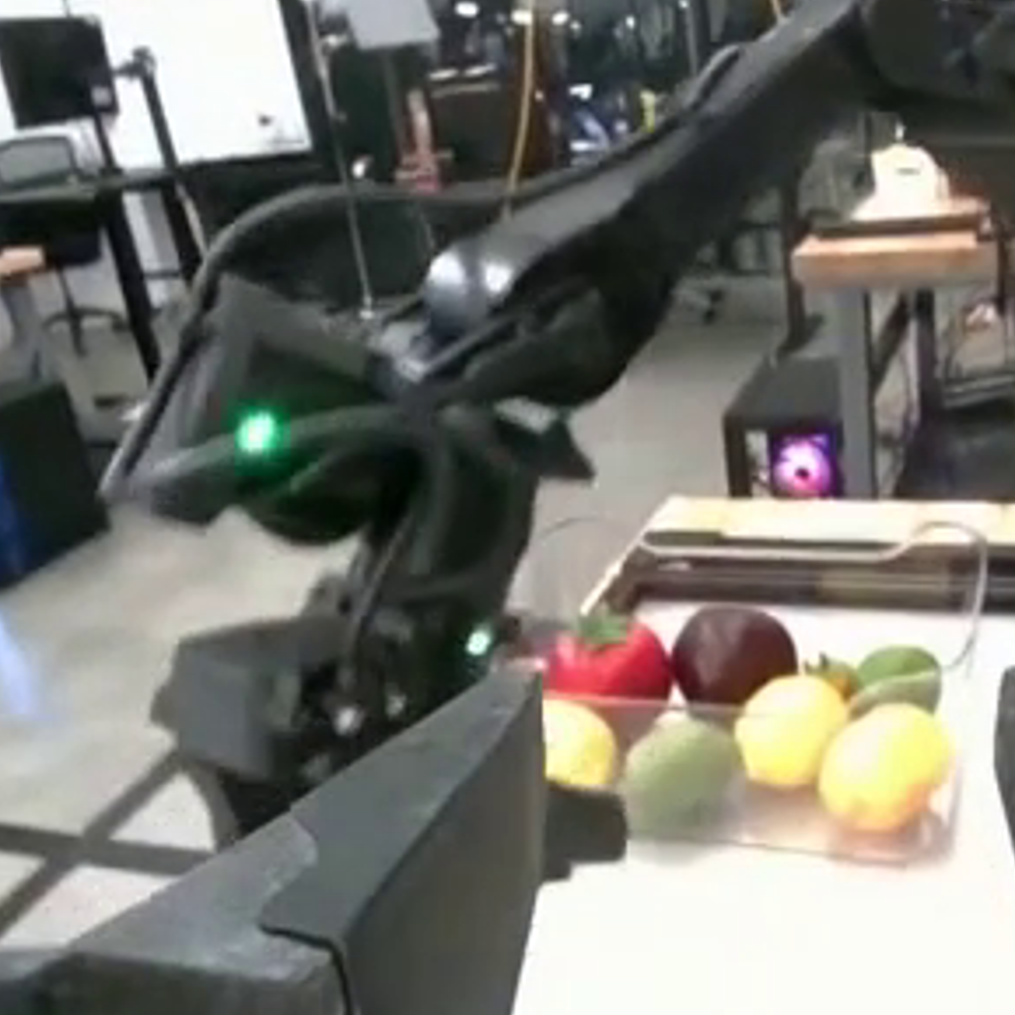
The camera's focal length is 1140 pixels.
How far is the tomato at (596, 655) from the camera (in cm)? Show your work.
Actual size ≈ 6.3 cm
Opposite edges: (551, 653), (666, 660)
Size in the image = √((666 − 551)² + (660 − 653)²) = 115 px
Depth = focal length × actual size / size in the image = 1140 × 6.3 / 115 = 62.5 cm
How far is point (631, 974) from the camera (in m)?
0.485
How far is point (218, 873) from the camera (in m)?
0.066
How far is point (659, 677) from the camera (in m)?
0.618
